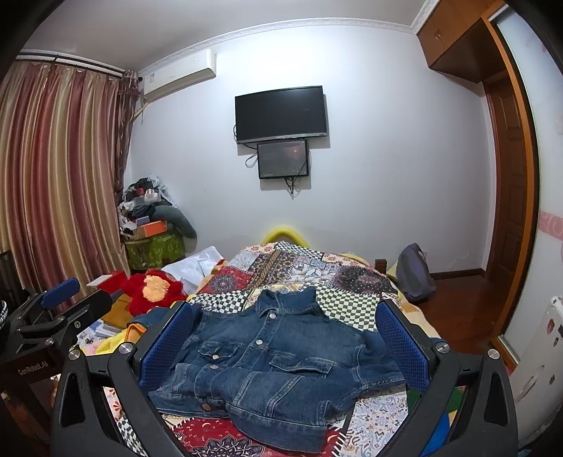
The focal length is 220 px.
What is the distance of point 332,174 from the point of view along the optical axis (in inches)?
65.55

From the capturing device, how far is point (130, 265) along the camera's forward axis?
5.526 feet

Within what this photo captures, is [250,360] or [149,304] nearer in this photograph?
[250,360]

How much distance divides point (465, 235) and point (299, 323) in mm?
2013

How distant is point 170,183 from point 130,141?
85.1 centimetres

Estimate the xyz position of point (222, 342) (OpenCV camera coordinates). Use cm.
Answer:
(-17.2, 29.7, 53.8)

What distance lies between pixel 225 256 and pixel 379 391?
187.5cm

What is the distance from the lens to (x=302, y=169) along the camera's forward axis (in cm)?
162.8

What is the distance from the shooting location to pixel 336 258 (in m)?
1.043

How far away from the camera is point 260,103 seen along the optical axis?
1.528 m

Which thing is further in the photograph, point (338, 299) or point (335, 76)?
point (335, 76)

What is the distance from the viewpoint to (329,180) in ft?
5.518

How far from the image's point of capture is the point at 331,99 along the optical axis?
1.481 metres

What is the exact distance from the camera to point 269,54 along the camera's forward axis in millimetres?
1434

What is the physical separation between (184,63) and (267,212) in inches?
68.83

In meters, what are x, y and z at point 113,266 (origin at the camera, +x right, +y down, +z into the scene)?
(-1.559, 0.281, 1.508)

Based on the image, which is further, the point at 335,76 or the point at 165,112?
the point at 165,112

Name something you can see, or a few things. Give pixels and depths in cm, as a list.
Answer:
- grey backpack [415, 274]: 148.5 cm
